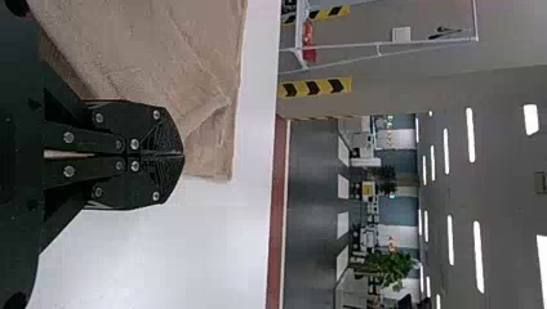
> Point to the towel, then give the depth in metres.
column 155, row 63, 0.31 meters
> The spot at pixel column 377, row 26 — depth in metres?
2.12 meters
